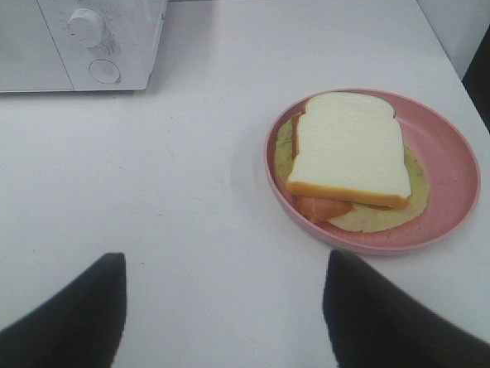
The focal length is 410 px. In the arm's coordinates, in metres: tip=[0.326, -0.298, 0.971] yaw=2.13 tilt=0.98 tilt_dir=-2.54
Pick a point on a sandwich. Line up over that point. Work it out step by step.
Sandwich: pixel (348, 157)
Going straight down, the gripper lands: below the picture
Gap right in the picture ~ 0.110 m
Gap up in the picture ~ 0.194 m
Picture right, in the arm's axes = (cos(yaw), sin(yaw)) = (cos(2.13), sin(2.13)) = (-0.531, 0.848)
Picture up, in the arm's axes = (-sin(yaw), cos(yaw)) = (-0.848, -0.531)
Move = gap right * picture right + gap up * picture up = 0.110 * (-0.531, 0.848) + 0.194 * (-0.848, -0.531) = (-0.223, -0.010) m
Target = tip + move = (0.326, -0.298) + (-0.223, -0.010) = (0.103, -0.308) m
Distance to move = sqrt((-0.223)**2 + (-0.010)**2) = 0.223 m
Already lined up (within 0.02 m)? 0.223 >= 0.02, so no
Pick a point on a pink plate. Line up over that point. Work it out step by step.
Pink plate: pixel (449, 157)
Going straight down, the gripper lands: below the picture
Gap right in the picture ~ 0.228 m
Gap up in the picture ~ 0.221 m
Picture right, in the arm's axes = (cos(yaw), sin(yaw)) = (cos(2.13), sin(2.13)) = (-0.531, 0.848)
Picture up, in the arm's axes = (-sin(yaw), cos(yaw)) = (-0.848, -0.531)
Move = gap right * picture right + gap up * picture up = 0.228 * (-0.531, 0.848) + 0.221 * (-0.848, -0.531) = (-0.308, 0.076) m
Target = tip + move = (0.326, -0.298) + (-0.308, 0.076) = (0.018, -0.222) m
Distance to move = sqrt((-0.308)**2 + 0.076**2) = 0.317 m
Already lined up (within 0.02 m)? 0.317 >= 0.02, so no
